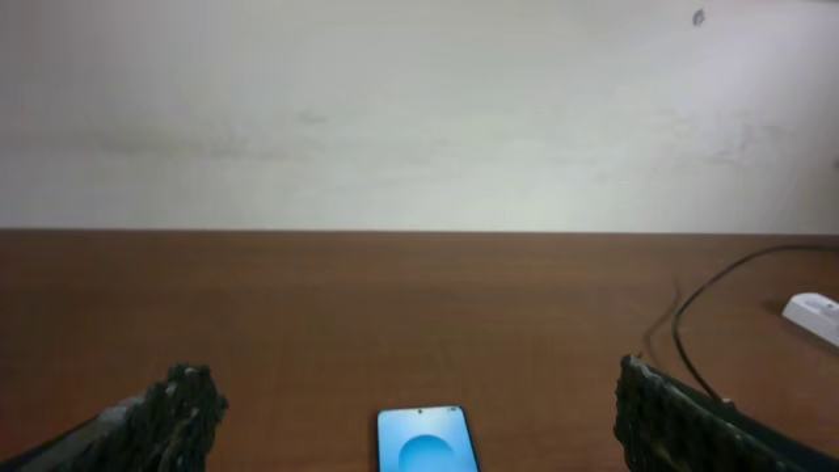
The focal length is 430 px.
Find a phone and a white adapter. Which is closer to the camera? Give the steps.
Phone: at (424, 433), depth ~ 34.3 cm
White adapter: at (810, 310), depth ~ 50.8 cm
Compare the depths: 34.3 < 50.8
Answer: phone
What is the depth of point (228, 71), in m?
0.54
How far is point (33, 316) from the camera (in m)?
0.43
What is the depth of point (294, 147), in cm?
59.0
